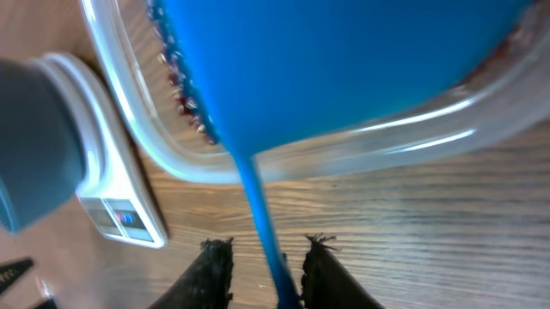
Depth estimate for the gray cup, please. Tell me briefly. From where the picture was taken, the gray cup is about 225 millimeters away.
